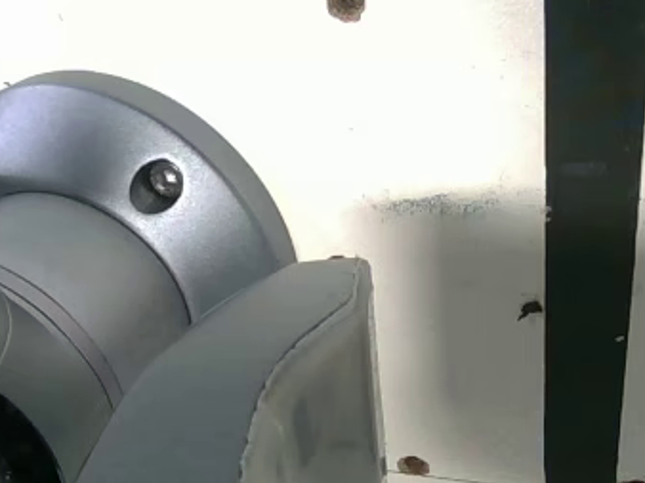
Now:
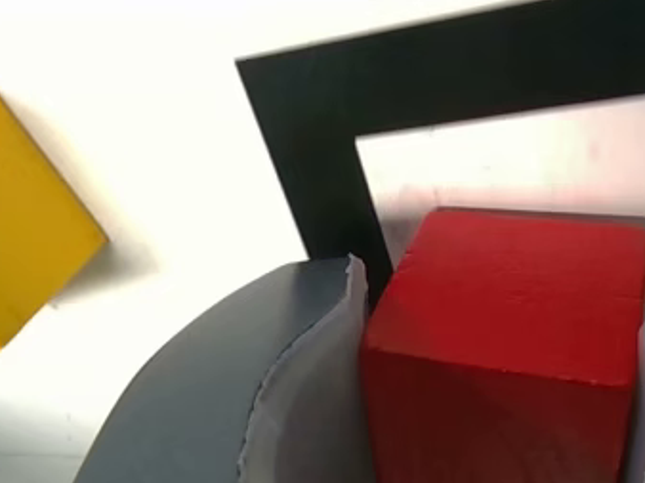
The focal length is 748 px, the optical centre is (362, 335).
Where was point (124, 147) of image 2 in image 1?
out of view
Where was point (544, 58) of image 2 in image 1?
out of view
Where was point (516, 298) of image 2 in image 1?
out of view
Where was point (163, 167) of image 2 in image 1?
out of view
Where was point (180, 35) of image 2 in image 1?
out of view
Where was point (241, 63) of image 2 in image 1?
out of view
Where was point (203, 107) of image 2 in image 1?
out of view
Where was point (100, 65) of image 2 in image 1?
out of view
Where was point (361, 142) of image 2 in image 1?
out of view
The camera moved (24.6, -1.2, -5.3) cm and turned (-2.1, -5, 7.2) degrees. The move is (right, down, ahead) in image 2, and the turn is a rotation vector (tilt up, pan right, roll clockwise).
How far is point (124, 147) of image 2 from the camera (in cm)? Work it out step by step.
Match in image 1: out of view, so can't triangulate
Depth by eye ~ 15.3 cm
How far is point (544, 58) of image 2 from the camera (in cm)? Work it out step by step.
Match in image 1: out of view, so can't triangulate
Depth by eye ~ 11.9 cm
